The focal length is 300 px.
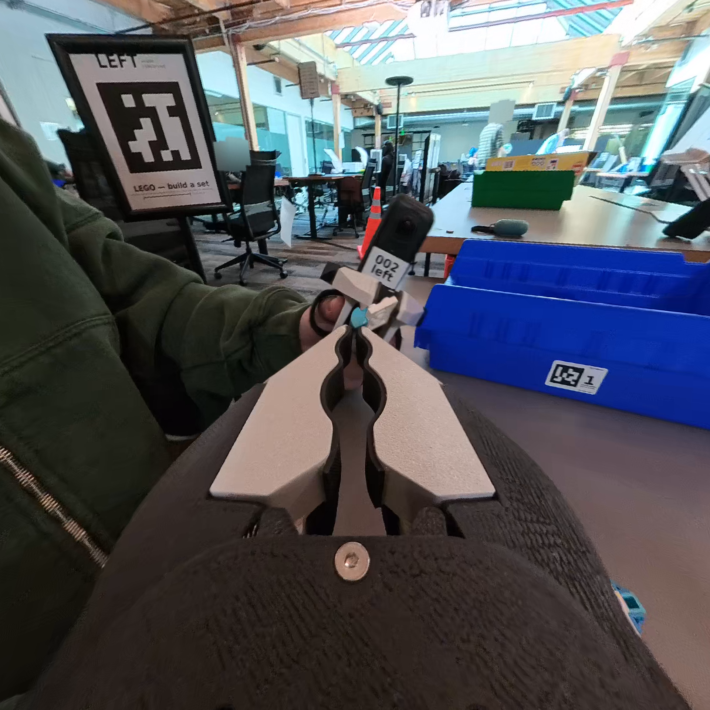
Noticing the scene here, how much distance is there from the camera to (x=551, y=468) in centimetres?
22.5

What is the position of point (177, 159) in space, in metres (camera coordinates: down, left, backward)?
(-0.436, 0.395, -0.664)

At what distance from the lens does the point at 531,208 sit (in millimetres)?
933

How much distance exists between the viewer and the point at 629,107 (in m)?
4.942

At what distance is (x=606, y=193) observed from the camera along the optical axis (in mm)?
1347

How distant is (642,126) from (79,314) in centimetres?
752.1

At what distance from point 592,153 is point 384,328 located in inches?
40.51

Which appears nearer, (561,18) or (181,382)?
(181,382)

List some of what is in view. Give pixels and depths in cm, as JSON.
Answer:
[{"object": "framed marker sign", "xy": [142, 127], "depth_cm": 62.5}, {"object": "blue bin", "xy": [576, 338], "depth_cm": 25.2}]

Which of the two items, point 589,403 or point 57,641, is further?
point 589,403

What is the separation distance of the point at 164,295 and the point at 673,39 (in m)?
7.934

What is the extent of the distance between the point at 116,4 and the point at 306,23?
9.863ft

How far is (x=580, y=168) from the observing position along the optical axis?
0.835 m

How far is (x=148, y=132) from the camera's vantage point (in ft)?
2.068

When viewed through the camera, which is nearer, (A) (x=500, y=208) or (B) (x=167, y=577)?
(B) (x=167, y=577)

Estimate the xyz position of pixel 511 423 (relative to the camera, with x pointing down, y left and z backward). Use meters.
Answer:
(0.061, -0.140, -0.266)

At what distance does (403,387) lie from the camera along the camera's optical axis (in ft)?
0.312

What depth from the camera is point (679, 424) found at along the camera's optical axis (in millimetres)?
260
